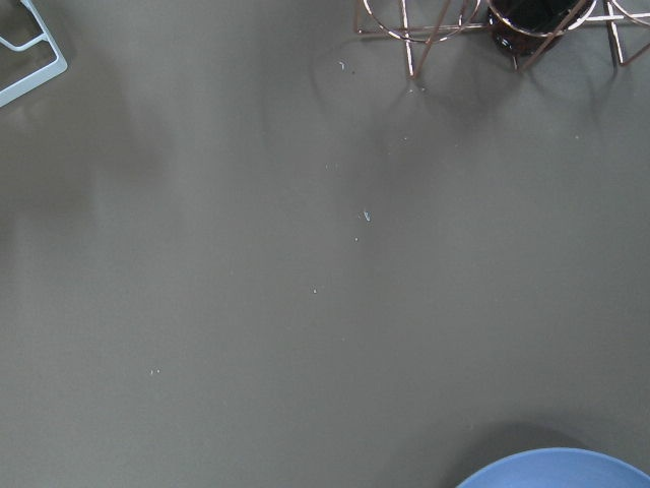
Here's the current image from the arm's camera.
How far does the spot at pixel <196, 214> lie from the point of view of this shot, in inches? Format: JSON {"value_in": 14.8}
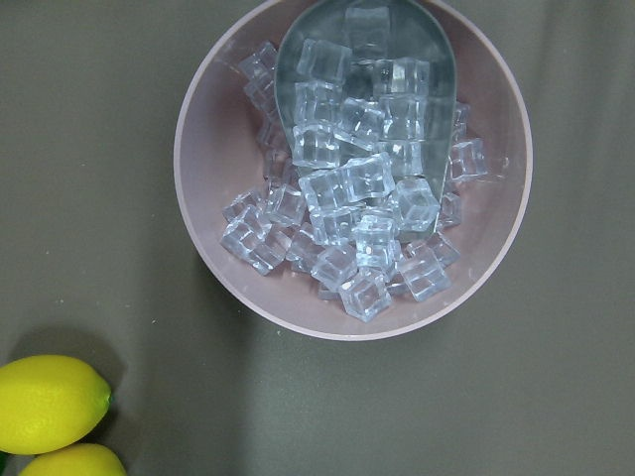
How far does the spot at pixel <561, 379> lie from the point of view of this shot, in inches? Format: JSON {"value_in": 14.3}
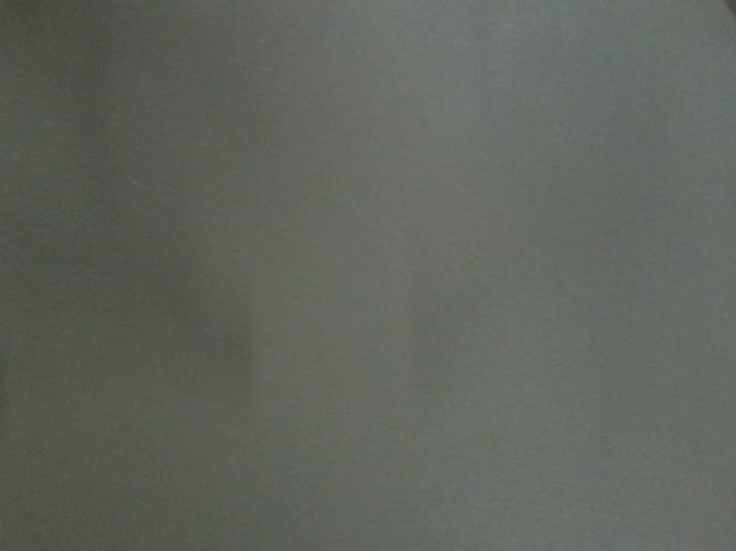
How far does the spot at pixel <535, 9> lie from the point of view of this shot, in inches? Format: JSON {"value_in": 10.7}
